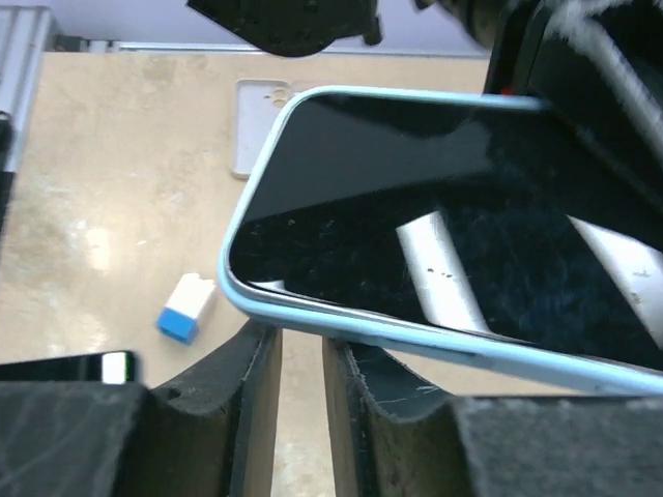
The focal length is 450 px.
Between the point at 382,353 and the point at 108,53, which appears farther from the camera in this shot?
the point at 108,53

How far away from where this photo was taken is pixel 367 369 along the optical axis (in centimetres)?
8.8

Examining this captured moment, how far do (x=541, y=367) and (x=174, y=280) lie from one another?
421 mm

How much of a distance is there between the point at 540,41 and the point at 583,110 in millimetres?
22

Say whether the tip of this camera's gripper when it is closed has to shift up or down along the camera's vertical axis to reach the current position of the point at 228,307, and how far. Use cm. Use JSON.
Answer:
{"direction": "down", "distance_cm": 3.1}

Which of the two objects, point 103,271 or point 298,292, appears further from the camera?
point 103,271

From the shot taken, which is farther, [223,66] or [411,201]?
[223,66]

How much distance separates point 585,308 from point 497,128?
5.1 cm

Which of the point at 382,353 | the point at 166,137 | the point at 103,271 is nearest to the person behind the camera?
the point at 382,353

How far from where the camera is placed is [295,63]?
2.040 feet

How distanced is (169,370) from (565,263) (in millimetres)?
394

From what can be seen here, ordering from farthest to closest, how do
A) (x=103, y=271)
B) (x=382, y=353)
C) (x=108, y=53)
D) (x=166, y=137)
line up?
1. (x=108, y=53)
2. (x=166, y=137)
3. (x=103, y=271)
4. (x=382, y=353)

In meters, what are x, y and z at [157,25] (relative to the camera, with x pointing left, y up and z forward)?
(0.245, 0.315, 0.619)

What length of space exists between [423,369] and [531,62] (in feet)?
1.252

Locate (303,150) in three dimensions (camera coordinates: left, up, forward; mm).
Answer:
(8, 26, 120)

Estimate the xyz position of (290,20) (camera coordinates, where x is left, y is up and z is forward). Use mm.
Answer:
(18, 99, 195)

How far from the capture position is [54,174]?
0.488 meters

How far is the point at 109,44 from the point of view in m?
0.609

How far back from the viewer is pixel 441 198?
0.108 meters

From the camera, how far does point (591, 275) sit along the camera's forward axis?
0.096m

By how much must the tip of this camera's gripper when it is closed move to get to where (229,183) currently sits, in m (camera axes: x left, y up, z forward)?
(0.108, 0.103, 0.370)

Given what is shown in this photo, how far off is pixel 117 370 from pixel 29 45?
0.454 meters

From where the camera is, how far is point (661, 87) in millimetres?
104

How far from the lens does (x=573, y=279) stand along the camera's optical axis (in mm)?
96

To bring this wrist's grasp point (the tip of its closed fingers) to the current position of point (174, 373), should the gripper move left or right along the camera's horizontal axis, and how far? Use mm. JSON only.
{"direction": "left", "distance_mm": 138}

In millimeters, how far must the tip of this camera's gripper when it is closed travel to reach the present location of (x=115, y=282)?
364

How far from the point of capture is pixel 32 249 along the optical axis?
446 mm
